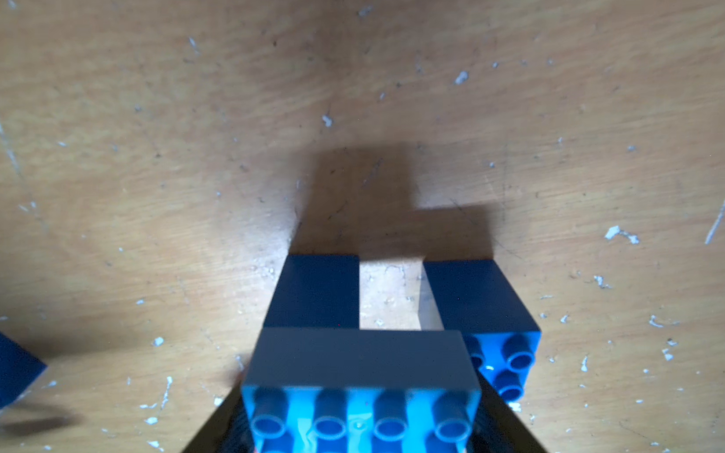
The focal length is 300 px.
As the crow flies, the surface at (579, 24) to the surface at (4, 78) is 18.5 cm.
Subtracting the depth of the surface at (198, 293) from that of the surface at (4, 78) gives -4.3 cm.
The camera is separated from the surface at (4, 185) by 10.7 cm.
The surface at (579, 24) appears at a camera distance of 9.2 cm.
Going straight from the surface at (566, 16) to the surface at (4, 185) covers 20.5 cm.
